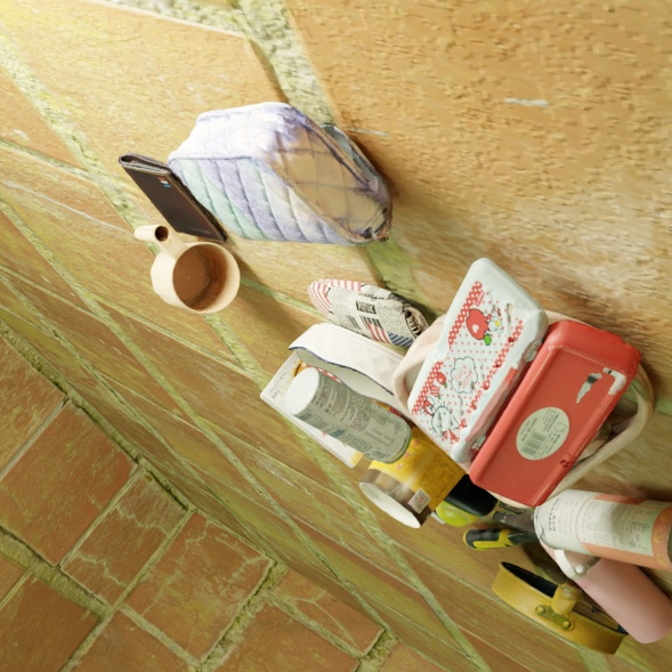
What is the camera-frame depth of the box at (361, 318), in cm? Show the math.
Edges: (308, 286), (424, 330)
Actual size across the view ≈ 12.6 cm
Apparent size = √((424 − 308)² + (330 − 286)²) = 124 px
Focal length ≈ 1050 px
Distance from the camera = focal length × actual size / apparent size = 1050 × 12.6 / 124 = 106.7 cm
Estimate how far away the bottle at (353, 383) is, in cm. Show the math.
Edges: (289, 356), (405, 402)
Actual size across the view ≈ 15.3 cm
Apparent size = √((405 − 289)² + (402 − 356)²) = 125 px
Distance from the camera = focal length × actual size / apparent size = 1050 × 15.3 / 125 = 128.5 cm
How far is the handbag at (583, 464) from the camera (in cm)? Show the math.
Edges: (443, 316), (597, 466)
Actual size across the view ≈ 18.9 cm
Apparent size = √((597 − 443)² + (466 − 316)²) = 215 px
Distance from the camera = focal length × actual size / apparent size = 1050 × 18.9 / 215 = 92.3 cm
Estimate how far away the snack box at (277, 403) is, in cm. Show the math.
Edges: (268, 381), (362, 460)
Actual size across the view ≈ 16.1 cm
Apparent size = √((362 − 268)² + (460 − 381)²) = 123 px
Distance from the camera = focal length × actual size / apparent size = 1050 × 16.1 / 123 = 137.4 cm
